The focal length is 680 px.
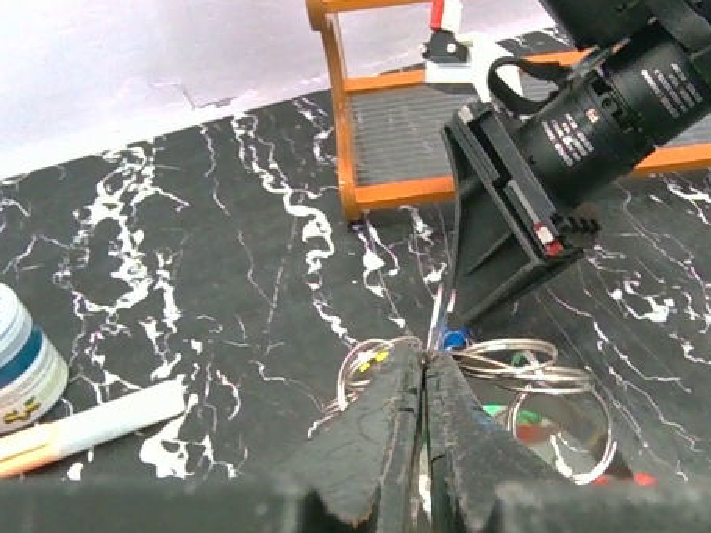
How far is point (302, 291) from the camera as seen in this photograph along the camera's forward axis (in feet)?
1.584

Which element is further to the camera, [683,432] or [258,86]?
[258,86]

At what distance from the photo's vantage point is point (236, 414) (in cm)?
41.7

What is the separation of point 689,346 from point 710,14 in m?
0.207

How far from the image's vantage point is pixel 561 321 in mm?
427

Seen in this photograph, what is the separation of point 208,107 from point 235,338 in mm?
296

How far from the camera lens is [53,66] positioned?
605 millimetres

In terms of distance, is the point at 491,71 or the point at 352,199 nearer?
the point at 491,71

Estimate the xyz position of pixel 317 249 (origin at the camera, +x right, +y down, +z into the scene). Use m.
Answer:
(-0.026, -0.013, 0.513)

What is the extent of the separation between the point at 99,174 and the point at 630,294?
462 mm

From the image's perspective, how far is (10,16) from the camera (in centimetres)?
56.9

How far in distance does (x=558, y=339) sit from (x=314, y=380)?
155 millimetres

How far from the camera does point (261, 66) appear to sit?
66.5 cm

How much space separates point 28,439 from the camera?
1.334ft

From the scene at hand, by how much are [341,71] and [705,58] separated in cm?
32.3

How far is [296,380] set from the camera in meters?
0.429

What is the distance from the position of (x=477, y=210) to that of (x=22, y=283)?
354 millimetres

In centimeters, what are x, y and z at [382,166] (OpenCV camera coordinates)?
(2.4, -8.3, 56.8)

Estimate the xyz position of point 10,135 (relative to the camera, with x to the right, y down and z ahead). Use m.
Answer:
(-0.300, -0.115, 0.629)

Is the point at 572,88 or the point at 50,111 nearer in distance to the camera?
the point at 572,88

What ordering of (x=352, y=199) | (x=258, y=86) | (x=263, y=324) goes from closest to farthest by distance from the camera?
(x=263, y=324) < (x=352, y=199) < (x=258, y=86)

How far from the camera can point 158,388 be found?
43.1 centimetres

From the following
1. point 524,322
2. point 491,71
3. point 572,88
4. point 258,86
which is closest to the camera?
point 572,88
